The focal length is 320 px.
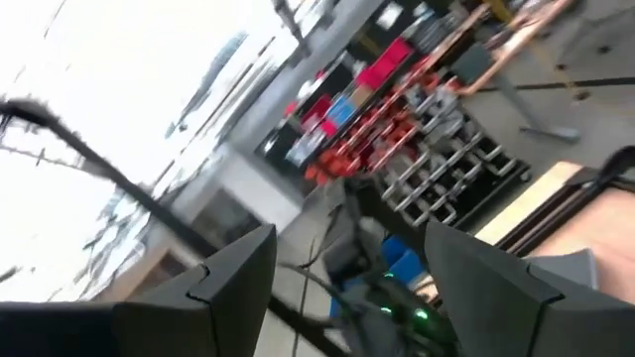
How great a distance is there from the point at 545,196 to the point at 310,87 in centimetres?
398.5

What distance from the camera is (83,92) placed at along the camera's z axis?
2.91m

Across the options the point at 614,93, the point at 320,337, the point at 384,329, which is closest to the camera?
the point at 384,329

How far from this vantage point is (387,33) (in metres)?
4.22

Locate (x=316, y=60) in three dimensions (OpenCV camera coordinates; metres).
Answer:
(-0.040, -1.676, 4.452)

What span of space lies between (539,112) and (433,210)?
5.116 feet

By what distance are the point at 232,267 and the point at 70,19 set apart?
10.338 feet

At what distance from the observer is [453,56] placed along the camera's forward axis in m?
2.46

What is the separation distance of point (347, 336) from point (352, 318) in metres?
0.02

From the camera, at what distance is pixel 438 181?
100.80 inches

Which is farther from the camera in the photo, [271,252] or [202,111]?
[202,111]

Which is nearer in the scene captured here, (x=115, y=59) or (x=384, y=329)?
(x=384, y=329)

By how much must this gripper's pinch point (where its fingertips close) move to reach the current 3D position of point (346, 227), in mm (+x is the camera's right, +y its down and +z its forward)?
(31, 51, 369)

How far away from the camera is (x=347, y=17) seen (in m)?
4.31

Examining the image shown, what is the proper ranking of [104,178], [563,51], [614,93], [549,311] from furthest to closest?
[563,51] → [614,93] → [104,178] → [549,311]

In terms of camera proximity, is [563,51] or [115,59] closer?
[115,59]

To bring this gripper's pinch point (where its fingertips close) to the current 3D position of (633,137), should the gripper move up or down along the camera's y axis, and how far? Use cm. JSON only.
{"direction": "up", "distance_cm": 28.8}

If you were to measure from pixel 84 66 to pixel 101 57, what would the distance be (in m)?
0.17

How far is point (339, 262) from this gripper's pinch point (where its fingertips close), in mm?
339

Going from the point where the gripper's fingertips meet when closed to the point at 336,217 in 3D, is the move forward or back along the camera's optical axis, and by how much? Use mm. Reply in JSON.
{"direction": "forward", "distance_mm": 423}

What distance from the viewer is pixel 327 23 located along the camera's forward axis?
4.40 m

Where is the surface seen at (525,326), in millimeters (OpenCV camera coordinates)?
(40, 28, 62)

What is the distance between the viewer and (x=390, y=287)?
0.42m

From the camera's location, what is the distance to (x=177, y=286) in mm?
63

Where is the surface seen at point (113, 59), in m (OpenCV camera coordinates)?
(-1.910, -1.128, 2.947)

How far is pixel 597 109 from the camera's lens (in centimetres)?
239.9

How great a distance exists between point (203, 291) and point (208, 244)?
0.78 meters
